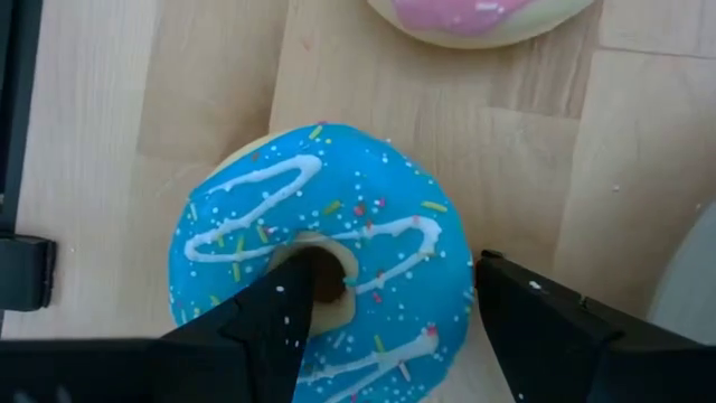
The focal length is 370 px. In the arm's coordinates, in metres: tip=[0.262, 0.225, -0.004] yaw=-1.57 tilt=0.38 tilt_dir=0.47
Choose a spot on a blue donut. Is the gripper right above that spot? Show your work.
Blue donut: pixel (369, 213)
Spot straight below the gripper: (394, 265)
Offset right in the picture ≈ -0.004 m
Offset up in the picture ≈ 0.016 m
Picture right, in the arm's axes = (cos(yaw), sin(yaw)) = (cos(-1.57), sin(-1.57)) = (0.001, -1.000)
Picture up, in the arm's axes = (-sin(yaw), cos(yaw)) = (1.000, 0.001)
Move = offset right · picture right + offset up · picture up = -0.004 · (0.001, -1.000) + 0.016 · (1.000, 0.001) = (0.016, 0.004) m
Target = tip + move = (0.262, 0.225) + (0.016, 0.004) = (0.278, 0.229) m
Length of the move = √(0.016² + 0.004²) = 0.016 m
Lined up (within 0.02 m)? 0.016 < 0.02, so yes
